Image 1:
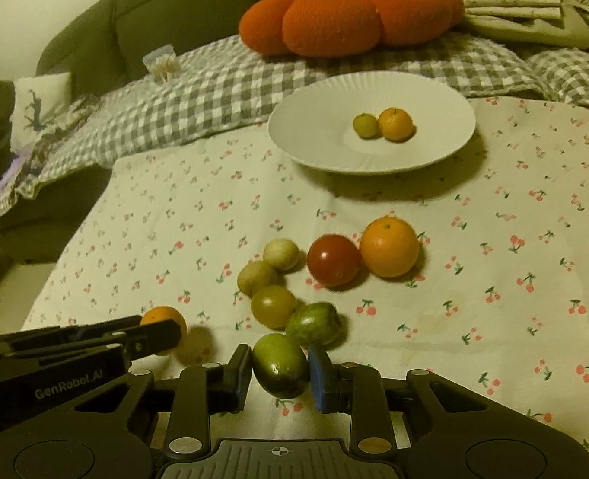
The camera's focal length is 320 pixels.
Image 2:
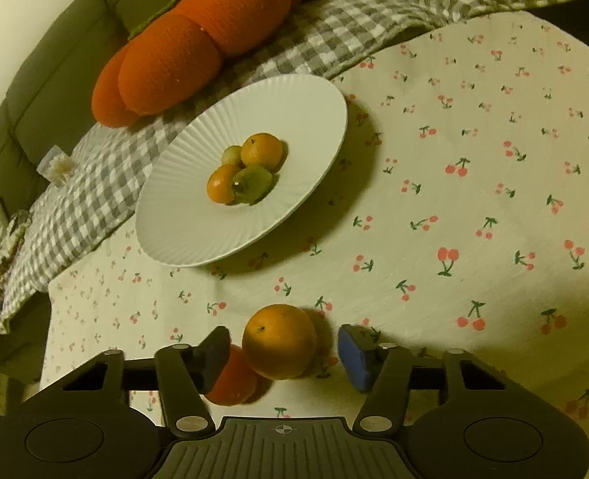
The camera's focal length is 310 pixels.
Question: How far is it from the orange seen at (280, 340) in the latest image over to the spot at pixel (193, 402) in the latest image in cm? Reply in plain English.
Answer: Between the orange seen at (280, 340) in the latest image and the spot at pixel (193, 402) in the latest image, the distance is 8.4 cm.

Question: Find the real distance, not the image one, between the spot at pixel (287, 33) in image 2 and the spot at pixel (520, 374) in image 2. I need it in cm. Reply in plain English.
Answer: Straight-line distance, the spot at pixel (287, 33) in image 2 to the spot at pixel (520, 374) in image 2: 38.6 cm.

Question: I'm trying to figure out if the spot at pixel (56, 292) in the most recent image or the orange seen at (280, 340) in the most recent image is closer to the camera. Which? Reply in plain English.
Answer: In the comparison between the spot at pixel (56, 292) in the most recent image and the orange seen at (280, 340) in the most recent image, the closer to the camera is the orange seen at (280, 340) in the most recent image.

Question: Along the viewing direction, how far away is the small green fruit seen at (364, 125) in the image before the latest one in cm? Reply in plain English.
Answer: The distance between the lens and the small green fruit seen at (364, 125) in the image before the latest one is 31.1 cm.

